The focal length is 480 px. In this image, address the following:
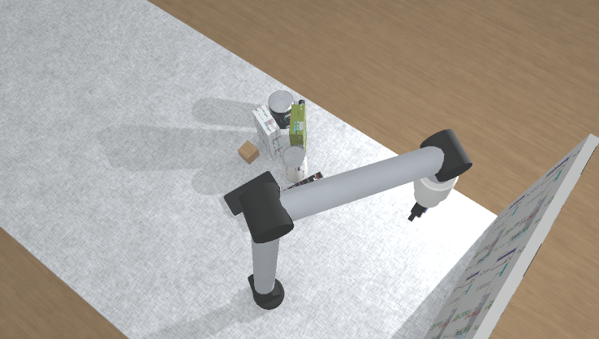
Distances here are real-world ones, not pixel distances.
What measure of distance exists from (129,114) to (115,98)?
79 millimetres

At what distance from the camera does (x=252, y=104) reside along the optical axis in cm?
150.8

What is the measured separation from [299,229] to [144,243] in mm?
433

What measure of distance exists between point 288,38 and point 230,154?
1332 mm

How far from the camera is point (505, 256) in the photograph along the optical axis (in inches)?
36.12

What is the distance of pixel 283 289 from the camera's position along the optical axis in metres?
1.260

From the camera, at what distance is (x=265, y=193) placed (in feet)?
2.233

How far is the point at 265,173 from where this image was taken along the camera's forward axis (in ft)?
4.622

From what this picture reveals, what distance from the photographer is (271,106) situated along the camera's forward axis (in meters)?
1.376

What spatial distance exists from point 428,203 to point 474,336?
275mm

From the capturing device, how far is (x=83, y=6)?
5.534 feet

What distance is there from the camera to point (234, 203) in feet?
4.518

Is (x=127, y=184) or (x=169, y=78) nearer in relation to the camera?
(x=127, y=184)

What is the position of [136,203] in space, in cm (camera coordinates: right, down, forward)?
(-46.8, 9.9, 139.7)

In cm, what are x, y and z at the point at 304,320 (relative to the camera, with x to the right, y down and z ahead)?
(1.4, 39.2, 125.5)

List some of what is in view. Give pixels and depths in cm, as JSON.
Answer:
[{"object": "box", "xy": [298, 126], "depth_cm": 126.2}, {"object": "can", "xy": [295, 164], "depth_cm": 129.2}]

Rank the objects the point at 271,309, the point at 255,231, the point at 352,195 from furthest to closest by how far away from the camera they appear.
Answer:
the point at 271,309 > the point at 352,195 > the point at 255,231

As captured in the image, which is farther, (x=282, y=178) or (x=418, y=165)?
(x=282, y=178)
